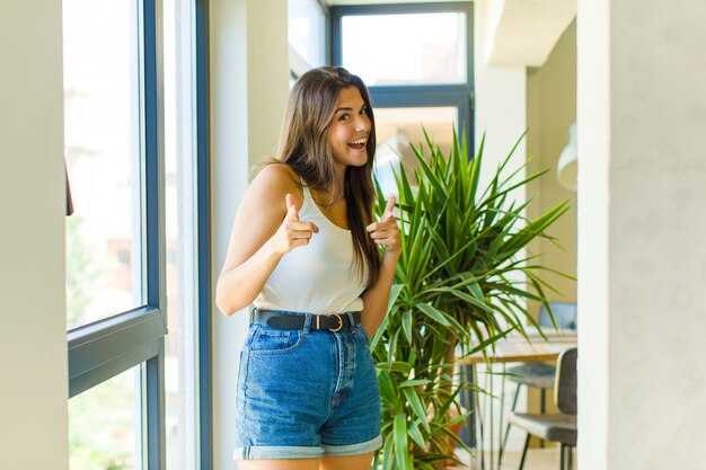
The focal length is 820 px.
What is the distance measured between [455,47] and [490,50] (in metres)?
0.79

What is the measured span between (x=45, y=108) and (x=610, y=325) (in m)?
1.14

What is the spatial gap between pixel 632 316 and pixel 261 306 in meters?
0.77

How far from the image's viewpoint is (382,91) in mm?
5871

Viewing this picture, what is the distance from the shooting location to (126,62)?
7.72 ft

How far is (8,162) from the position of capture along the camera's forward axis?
4.28 ft

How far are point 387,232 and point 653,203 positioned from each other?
1.88 ft

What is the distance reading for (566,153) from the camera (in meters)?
4.49

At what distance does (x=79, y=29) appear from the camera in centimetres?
201

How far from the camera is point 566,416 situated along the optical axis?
12.3 feet

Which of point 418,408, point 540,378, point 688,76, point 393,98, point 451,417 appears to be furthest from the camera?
point 393,98

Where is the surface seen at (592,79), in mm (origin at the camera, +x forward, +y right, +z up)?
(1777, 517, 335)

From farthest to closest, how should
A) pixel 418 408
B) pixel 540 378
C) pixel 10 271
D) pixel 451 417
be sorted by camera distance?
pixel 540 378
pixel 451 417
pixel 418 408
pixel 10 271

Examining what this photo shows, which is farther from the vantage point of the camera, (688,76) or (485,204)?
(485,204)

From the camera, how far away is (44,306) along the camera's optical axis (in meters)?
1.41

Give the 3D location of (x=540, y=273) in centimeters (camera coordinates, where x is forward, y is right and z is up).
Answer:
(599, 136, -28)

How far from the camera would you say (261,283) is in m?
1.69

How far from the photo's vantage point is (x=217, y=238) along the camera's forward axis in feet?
9.94

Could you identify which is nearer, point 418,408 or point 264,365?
point 264,365

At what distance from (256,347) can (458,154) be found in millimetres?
1450

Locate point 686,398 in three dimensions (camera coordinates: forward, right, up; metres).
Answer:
(1.67, 0.67, -0.33)

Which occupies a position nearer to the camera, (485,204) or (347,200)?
(347,200)

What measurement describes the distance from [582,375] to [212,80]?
1.77 m
